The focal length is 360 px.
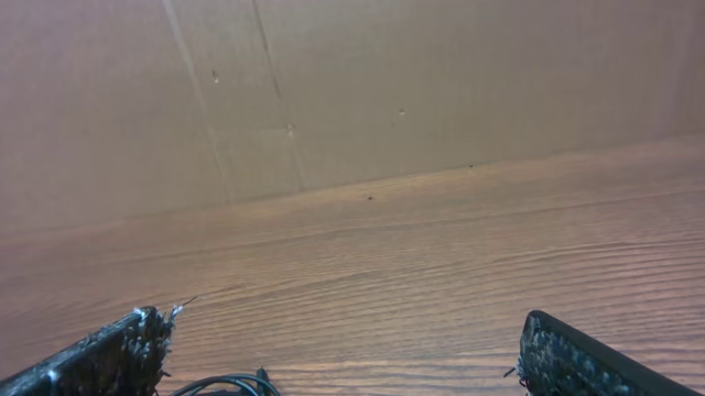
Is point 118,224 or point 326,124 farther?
point 118,224

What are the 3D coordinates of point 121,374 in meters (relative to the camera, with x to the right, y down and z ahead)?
(-0.047, 0.037, 0.073)

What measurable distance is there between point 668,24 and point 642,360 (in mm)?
493

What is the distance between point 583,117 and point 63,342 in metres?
0.775

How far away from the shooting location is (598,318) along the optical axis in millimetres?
294

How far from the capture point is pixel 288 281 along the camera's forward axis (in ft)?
1.399

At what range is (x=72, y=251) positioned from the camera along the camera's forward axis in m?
0.633

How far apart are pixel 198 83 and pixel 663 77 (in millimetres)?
722

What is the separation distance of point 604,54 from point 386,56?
320mm

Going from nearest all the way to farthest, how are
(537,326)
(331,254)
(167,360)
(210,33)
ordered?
1. (537,326)
2. (167,360)
3. (331,254)
4. (210,33)

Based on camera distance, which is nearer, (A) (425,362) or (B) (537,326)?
(B) (537,326)

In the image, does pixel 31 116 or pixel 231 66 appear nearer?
pixel 231 66

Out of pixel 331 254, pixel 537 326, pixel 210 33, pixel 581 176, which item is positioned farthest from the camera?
pixel 210 33

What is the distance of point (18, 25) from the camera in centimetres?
57.8

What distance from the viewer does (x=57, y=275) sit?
562mm

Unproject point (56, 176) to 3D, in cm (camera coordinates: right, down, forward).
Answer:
(-57.5, -3.8, 69.5)

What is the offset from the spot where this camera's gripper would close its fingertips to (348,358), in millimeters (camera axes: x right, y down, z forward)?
(-1, 106, 215)

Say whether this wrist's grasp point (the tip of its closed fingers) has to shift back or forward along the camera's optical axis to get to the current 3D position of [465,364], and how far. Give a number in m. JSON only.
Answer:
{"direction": "forward", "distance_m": 0.187}

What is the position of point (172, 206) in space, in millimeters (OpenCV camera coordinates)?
(-348, 20, 701)

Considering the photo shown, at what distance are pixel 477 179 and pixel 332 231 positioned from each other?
0.794 ft

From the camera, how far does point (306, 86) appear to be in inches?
22.91

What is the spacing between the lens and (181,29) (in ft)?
1.838

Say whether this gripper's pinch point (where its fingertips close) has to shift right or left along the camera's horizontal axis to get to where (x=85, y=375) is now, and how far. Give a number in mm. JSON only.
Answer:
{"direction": "left", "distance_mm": 47}

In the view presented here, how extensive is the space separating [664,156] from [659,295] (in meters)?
0.312

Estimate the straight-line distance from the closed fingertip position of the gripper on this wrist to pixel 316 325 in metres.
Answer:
0.276

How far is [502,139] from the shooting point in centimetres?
58.9

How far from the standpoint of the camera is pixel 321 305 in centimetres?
37.7
